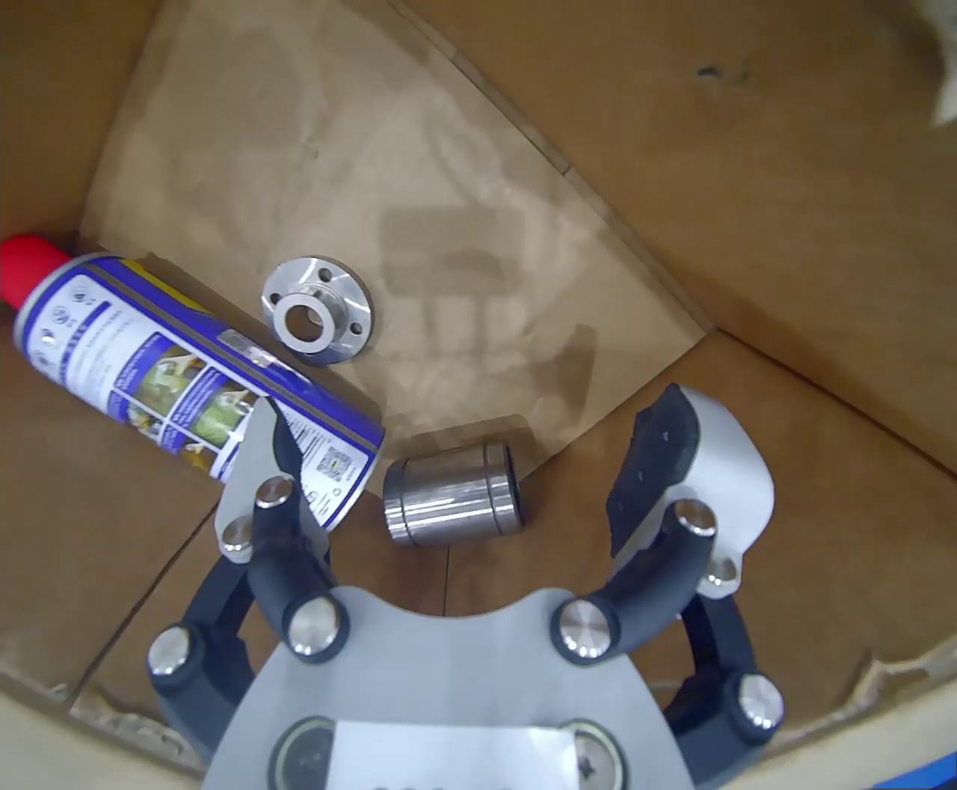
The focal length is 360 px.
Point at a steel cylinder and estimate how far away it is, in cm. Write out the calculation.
Position in the image: (450, 494)
Edges: (383, 506), (517, 485)
Size in the image = √((517 - 383)² + (506 - 485)²) = 136 px
Physical size ≈ 7.2 cm
Distance = focal length × physical size / size in the image = 360 × 7.2 / 136 = 19.1 cm
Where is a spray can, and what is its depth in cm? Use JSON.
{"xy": [188, 390], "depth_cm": 14.4}
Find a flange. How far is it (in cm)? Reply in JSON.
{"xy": [318, 309], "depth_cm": 16.7}
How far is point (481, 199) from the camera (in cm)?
16.1
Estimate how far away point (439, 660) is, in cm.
5.5
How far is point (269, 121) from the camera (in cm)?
14.9
